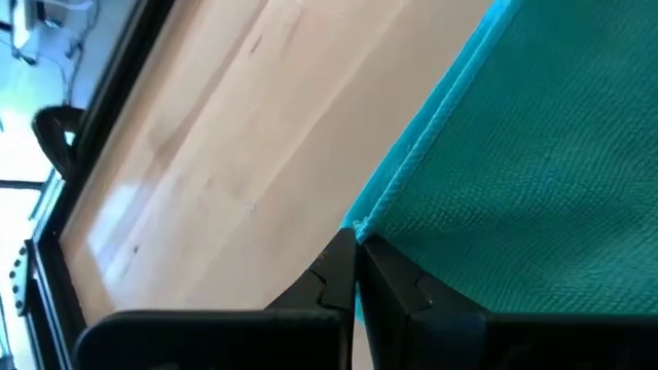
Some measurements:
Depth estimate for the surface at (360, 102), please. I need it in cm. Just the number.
17.4

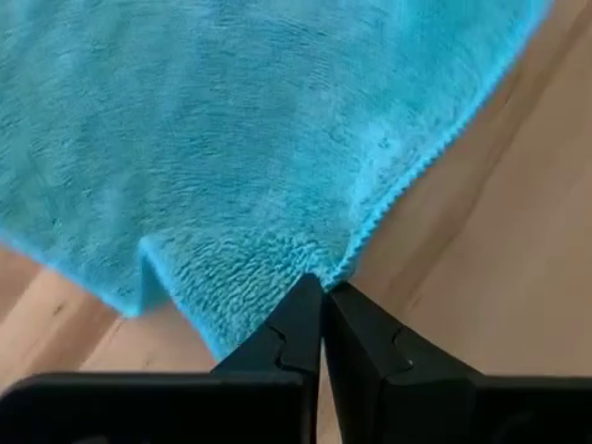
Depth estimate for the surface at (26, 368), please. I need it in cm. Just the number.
17.8

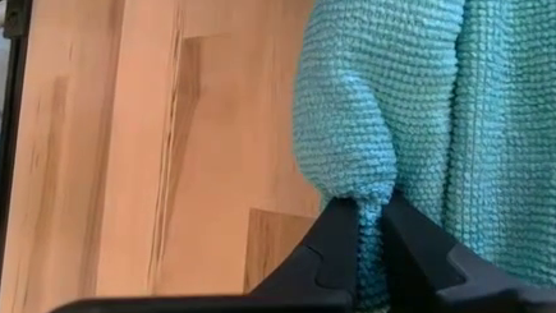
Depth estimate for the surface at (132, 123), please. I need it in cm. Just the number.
18.7

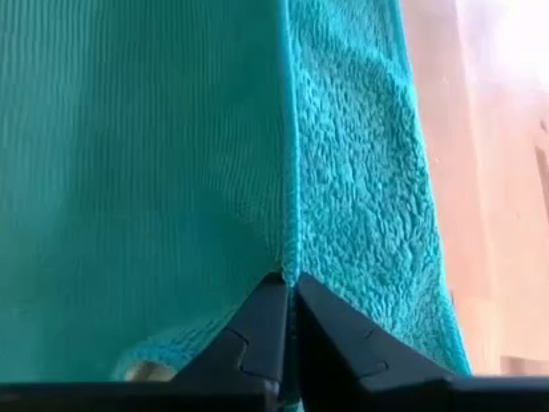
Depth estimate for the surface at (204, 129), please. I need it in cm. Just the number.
14.3

